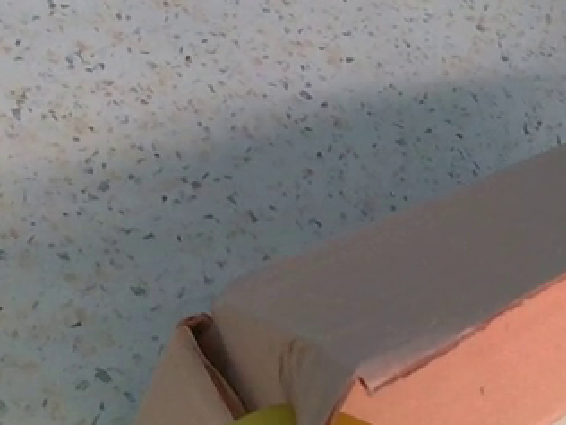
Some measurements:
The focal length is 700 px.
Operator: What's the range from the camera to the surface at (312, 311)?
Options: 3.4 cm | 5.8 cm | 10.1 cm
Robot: 10.1 cm
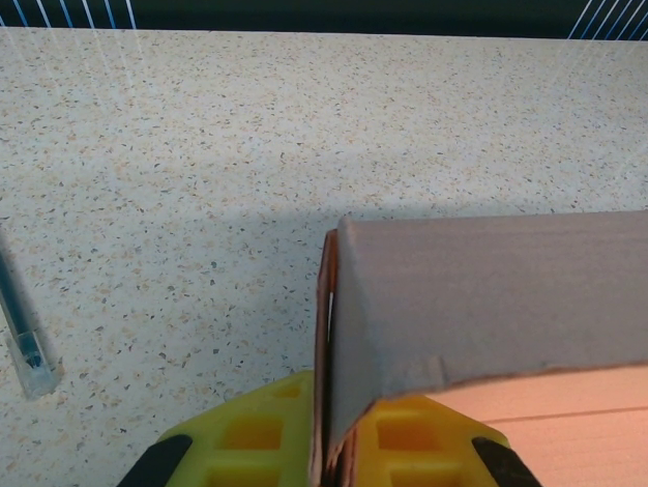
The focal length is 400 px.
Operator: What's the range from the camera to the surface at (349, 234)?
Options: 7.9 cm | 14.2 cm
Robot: 7.9 cm
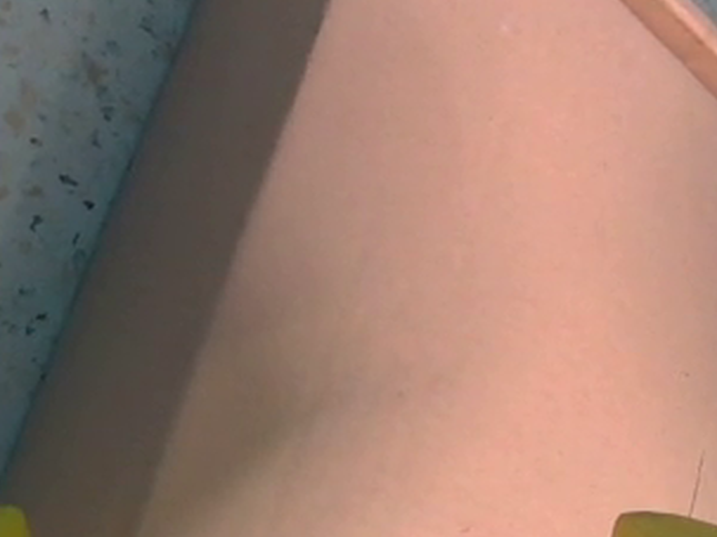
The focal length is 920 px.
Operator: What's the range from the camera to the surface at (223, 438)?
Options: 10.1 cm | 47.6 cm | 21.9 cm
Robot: 10.1 cm
